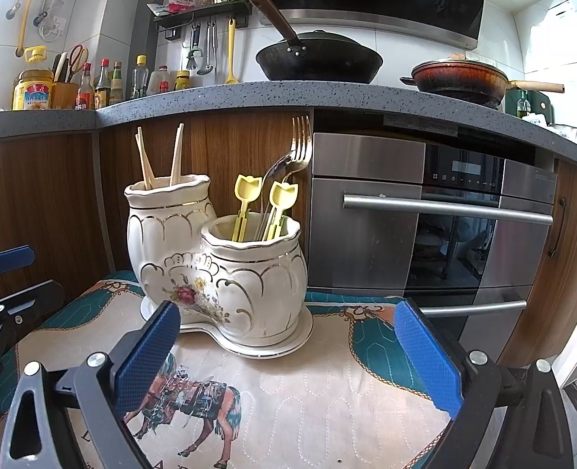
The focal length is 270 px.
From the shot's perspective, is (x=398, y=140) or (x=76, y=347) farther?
(x=398, y=140)

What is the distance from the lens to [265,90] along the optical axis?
1.246 ft

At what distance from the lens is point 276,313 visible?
202mm

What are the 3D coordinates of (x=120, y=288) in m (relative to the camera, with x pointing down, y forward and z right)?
(0.074, 0.306, -0.229)

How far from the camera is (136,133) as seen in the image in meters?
0.449

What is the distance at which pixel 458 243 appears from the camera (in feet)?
1.484

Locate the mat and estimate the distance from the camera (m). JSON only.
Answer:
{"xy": [310, 422], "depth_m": 0.160}

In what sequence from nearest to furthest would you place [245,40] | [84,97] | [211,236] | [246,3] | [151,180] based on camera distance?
[211,236] → [151,180] → [84,97] → [246,3] → [245,40]

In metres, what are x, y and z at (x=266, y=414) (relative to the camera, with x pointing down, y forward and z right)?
(0.135, 0.167, -0.016)

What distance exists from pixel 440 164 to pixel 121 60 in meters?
1.193

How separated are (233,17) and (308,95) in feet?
2.595

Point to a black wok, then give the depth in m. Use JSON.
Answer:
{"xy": [318, 59], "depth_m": 0.535}

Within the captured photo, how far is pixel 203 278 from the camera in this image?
201mm

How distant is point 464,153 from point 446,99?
0.356 ft

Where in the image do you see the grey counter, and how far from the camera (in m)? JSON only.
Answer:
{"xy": [244, 97], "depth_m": 0.387}

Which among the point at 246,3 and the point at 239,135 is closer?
the point at 239,135

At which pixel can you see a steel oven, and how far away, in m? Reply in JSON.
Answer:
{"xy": [439, 223], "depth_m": 0.445}

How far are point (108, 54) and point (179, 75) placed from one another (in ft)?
1.082

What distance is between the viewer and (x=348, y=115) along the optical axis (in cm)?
46.6

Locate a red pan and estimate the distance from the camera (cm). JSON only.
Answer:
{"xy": [456, 80], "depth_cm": 51.6}

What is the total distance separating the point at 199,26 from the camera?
78.2cm

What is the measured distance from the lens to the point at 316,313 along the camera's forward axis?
11.47 inches
